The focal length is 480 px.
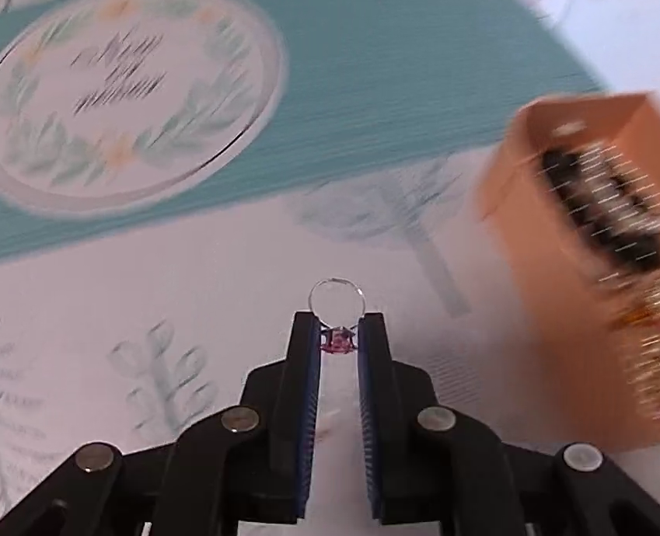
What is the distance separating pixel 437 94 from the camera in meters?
0.270

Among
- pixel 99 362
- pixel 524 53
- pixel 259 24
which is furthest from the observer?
pixel 524 53

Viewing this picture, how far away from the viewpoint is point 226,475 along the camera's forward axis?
72mm

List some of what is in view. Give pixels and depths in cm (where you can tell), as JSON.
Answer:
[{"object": "pink stone", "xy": [339, 344]}, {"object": "box", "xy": [638, 142], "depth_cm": 25.2}]

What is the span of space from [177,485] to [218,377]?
0.119 metres

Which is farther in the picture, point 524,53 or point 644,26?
point 644,26

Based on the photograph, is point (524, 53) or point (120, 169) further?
point (524, 53)

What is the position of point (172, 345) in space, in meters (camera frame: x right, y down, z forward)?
(-0.064, 0.033, 0.187)

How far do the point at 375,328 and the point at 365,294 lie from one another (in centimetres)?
9.3

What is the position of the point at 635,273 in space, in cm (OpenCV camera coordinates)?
(15.0, 0.8, 20.1)

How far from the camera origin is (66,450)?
6.29 inches

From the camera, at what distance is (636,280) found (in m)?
0.205

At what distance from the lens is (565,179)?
0.209 metres

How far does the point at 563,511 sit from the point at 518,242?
16.8 centimetres

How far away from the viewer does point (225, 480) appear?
7.1 cm

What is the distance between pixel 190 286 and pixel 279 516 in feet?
0.460

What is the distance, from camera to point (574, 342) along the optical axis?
0.186 m

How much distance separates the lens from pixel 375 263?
215mm
